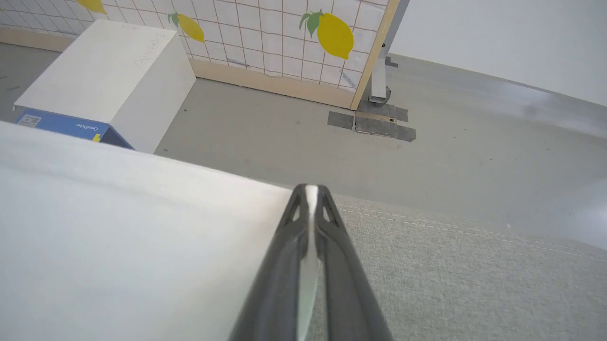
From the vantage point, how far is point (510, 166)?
2.094ft

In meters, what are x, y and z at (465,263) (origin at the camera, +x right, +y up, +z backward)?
(0.112, -0.064, -0.160)

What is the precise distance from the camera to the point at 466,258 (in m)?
0.163

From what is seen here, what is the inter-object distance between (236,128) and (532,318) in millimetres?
622

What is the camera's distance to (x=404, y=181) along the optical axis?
1.931 ft

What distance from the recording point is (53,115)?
1.422ft

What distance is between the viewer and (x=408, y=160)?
0.620m

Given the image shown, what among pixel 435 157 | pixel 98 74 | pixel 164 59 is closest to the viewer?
pixel 98 74

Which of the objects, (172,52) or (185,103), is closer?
(172,52)

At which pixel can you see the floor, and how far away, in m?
(284, 123), 0.644 m

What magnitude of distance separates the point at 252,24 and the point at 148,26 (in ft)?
0.914

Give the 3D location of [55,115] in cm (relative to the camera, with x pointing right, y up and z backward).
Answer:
(-48.5, 10.8, -43.4)

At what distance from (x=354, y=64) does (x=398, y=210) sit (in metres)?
0.456

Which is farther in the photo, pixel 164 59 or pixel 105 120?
pixel 164 59

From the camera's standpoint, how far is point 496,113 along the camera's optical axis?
0.731 m

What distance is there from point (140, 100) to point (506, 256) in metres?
0.638

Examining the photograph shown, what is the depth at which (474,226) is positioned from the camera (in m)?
0.191

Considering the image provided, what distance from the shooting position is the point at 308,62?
1.869ft
